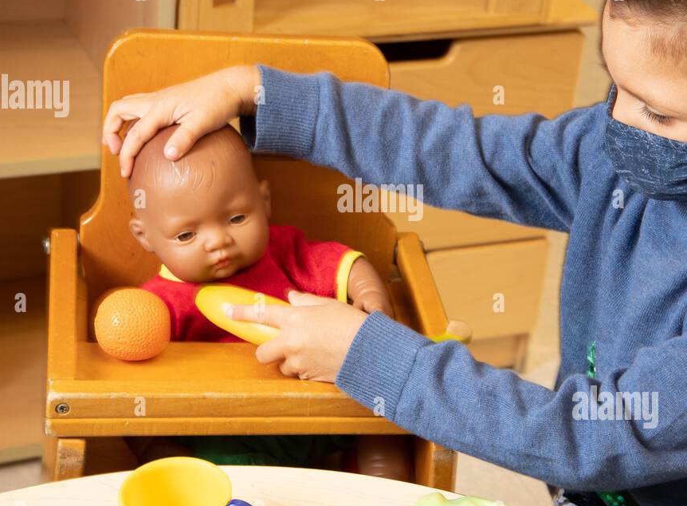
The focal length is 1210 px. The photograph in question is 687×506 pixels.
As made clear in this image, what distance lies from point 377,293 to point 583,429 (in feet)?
1.14

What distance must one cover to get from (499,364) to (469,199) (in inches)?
39.3

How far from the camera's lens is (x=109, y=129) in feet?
4.09

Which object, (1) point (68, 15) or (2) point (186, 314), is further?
(1) point (68, 15)

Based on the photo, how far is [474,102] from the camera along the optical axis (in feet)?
6.27

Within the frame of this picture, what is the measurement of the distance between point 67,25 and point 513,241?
841mm

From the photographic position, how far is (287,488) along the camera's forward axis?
943 mm

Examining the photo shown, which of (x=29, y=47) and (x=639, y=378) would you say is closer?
(x=639, y=378)

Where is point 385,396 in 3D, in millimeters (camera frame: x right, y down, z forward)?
(37, 125, 1058)

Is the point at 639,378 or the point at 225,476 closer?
the point at 225,476

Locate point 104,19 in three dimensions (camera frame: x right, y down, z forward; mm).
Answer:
(-359, -351, 1830)

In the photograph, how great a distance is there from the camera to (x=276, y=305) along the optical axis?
1187 mm

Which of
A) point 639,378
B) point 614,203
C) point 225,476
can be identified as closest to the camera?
point 225,476

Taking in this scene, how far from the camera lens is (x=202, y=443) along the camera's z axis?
1.30 m

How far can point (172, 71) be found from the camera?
4.21 feet

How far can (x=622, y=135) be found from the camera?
1.07 metres

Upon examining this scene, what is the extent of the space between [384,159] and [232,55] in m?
0.20

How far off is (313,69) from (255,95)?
114 millimetres

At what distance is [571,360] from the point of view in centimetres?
132

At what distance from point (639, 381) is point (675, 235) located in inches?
7.0

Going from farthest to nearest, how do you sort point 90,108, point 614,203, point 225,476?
point 90,108
point 614,203
point 225,476

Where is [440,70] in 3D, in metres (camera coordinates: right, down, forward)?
(0.15, -0.28, 1.85)

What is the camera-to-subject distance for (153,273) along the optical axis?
1.38 meters
